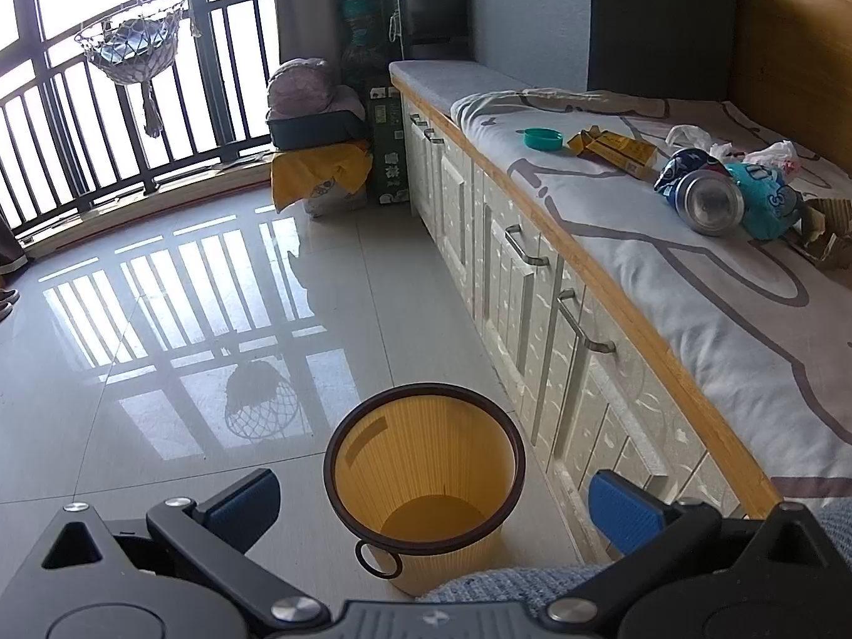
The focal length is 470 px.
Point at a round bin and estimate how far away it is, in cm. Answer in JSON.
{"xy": [426, 465], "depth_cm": 74.0}
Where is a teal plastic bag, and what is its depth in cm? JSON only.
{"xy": [771, 200], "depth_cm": 36.4}
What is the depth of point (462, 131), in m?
0.66
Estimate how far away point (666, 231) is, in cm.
36.9
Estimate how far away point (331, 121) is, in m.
1.38
